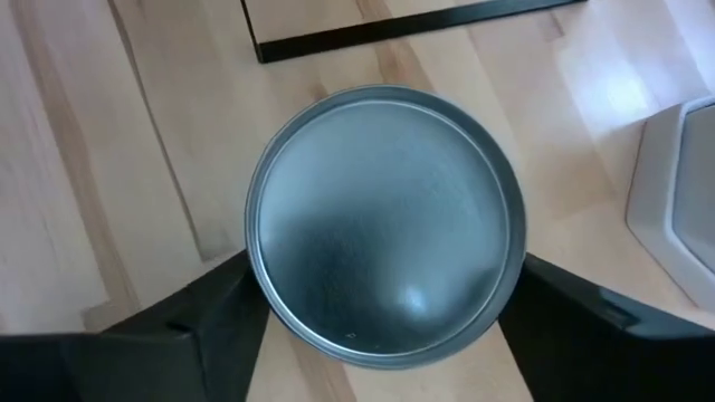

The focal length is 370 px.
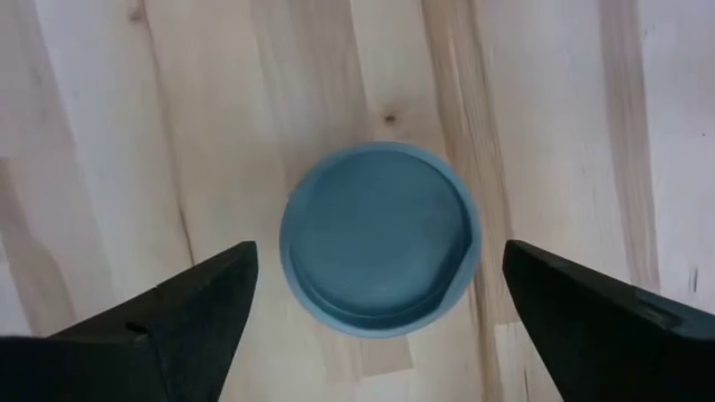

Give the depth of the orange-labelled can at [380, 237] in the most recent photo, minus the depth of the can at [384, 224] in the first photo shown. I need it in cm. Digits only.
2.7
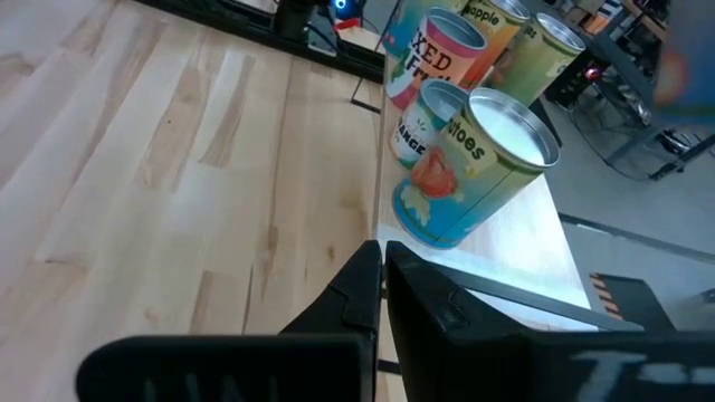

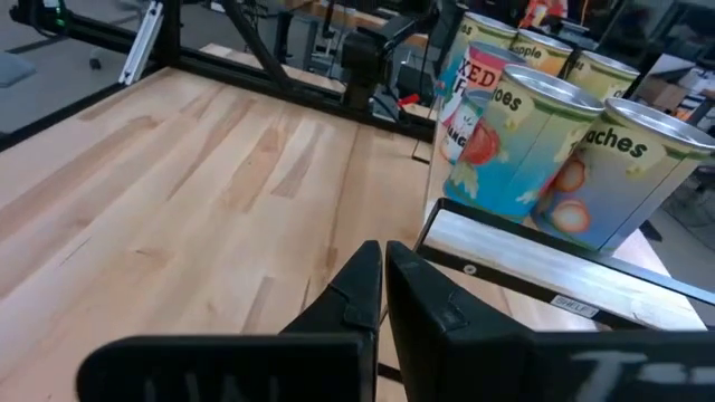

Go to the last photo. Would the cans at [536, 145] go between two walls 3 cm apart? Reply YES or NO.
NO.
